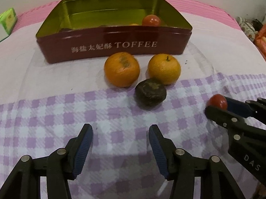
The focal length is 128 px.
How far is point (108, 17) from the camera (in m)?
0.252
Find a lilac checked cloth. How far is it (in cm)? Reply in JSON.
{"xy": [36, 119], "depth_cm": 13.3}
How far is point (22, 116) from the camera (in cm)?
13.3
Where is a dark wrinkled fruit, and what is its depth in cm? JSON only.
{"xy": [150, 92], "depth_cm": 12.8}
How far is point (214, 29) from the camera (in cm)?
27.0
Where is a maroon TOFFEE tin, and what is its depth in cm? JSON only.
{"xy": [113, 48], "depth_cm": 17.4}
